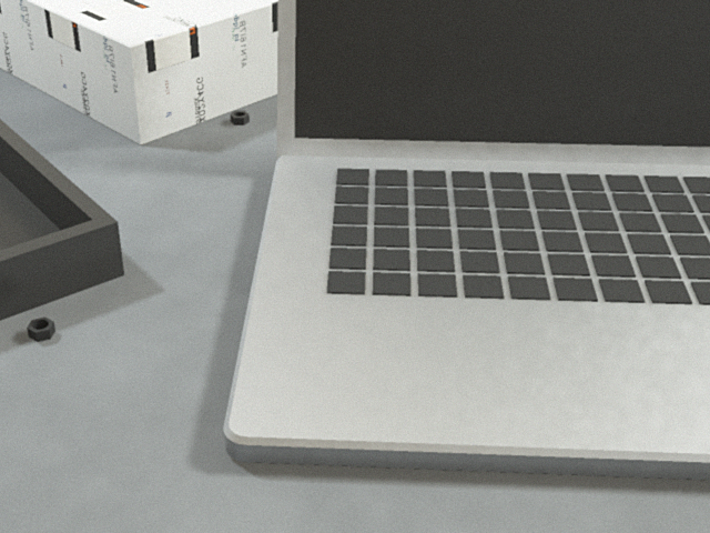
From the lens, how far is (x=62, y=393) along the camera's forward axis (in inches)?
15.51

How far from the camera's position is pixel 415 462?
0.36 meters

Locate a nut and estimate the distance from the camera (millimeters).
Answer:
[41, 329], 428 millimeters

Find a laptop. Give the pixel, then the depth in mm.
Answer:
(523, 241), 468 mm

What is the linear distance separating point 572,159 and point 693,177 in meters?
0.06

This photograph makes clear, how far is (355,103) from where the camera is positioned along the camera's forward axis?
53.1 cm

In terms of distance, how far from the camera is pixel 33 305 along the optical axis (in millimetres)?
440

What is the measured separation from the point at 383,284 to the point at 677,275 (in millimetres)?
125

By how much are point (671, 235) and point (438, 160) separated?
0.12 meters

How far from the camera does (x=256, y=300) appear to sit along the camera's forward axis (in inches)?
16.84

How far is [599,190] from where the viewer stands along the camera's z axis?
51.0 cm

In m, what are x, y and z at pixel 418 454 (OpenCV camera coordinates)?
(0.022, 0.064, 0.358)

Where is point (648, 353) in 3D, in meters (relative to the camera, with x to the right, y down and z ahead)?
(0.112, 0.033, 0.402)

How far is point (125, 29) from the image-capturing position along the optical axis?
562 millimetres

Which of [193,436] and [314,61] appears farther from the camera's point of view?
[314,61]

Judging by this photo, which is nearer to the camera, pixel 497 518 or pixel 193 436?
pixel 497 518

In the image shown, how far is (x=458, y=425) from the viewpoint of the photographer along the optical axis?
365mm

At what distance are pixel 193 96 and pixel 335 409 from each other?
0.27 m
